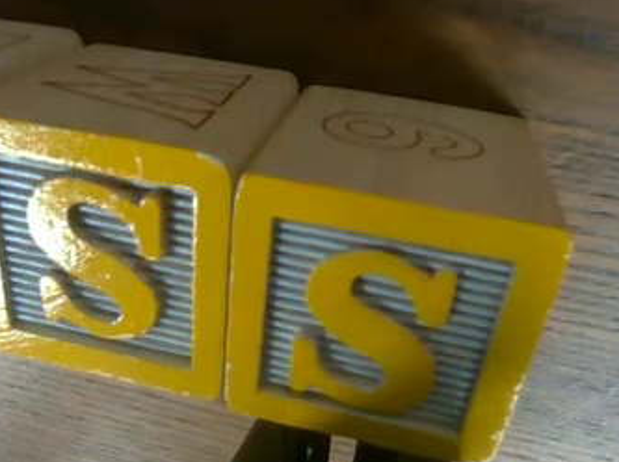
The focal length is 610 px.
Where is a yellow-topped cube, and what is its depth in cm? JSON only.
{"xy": [402, 253], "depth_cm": 5.5}
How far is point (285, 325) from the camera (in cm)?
6.2
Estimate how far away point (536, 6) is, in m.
0.071
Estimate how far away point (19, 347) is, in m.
0.071
